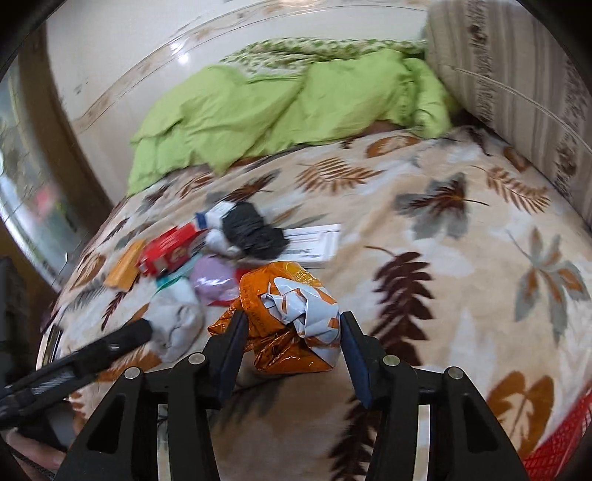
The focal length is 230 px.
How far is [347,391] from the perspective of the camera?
0.452 feet

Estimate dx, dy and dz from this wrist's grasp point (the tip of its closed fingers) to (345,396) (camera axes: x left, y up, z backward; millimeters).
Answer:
(-36, -63, -7)

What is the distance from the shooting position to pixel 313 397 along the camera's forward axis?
14.1 cm

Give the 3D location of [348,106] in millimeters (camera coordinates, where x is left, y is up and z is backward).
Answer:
(-142, 373, -467)

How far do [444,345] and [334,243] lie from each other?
145mm

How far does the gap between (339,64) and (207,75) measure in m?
0.407

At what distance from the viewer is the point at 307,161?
45.7 centimetres

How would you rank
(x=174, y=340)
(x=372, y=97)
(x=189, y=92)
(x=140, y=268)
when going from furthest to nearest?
(x=189, y=92) → (x=372, y=97) → (x=140, y=268) → (x=174, y=340)

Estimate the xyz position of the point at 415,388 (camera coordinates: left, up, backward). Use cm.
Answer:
(-4.0, -4.3, -5.6)

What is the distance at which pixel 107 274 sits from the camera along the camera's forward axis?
13.66 inches

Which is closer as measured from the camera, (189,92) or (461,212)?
(461,212)

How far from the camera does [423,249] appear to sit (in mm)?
211

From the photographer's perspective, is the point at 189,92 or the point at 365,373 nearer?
the point at 365,373

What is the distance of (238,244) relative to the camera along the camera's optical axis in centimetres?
24.1

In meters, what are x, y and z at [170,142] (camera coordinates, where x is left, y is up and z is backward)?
(0.361, 0.334, -0.542)

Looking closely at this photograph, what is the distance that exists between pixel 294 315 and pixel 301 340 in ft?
0.056

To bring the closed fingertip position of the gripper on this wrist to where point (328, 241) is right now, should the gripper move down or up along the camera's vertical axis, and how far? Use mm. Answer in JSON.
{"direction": "up", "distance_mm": 51}

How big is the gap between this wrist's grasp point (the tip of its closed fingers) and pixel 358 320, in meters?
0.075

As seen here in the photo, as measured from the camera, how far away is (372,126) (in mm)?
511

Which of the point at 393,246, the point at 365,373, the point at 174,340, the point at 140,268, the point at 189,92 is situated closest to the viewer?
the point at 365,373

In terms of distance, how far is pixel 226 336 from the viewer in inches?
3.59

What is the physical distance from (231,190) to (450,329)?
43.6 centimetres

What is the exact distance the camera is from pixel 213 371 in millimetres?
71

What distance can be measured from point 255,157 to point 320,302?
53.9 cm

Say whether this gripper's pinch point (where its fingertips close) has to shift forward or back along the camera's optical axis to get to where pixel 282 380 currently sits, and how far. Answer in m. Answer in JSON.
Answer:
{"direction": "forward", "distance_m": 0.027}

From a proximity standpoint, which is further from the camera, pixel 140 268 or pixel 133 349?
pixel 140 268

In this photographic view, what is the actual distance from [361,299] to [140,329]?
0.183 meters
